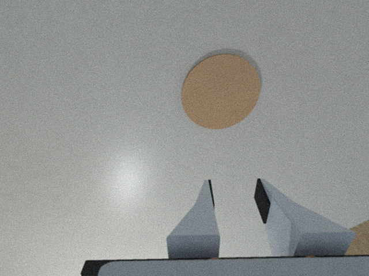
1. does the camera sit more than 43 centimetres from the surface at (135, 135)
No.
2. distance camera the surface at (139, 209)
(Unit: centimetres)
It's roughly 39.9 centimetres from the lens.
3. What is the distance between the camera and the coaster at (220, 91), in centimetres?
Somewhere near 28.3 centimetres.
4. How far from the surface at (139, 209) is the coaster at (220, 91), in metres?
Best guess: 0.252 metres.
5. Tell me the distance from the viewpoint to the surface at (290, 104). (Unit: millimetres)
Around 309 millimetres.
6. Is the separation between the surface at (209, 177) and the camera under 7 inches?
No.
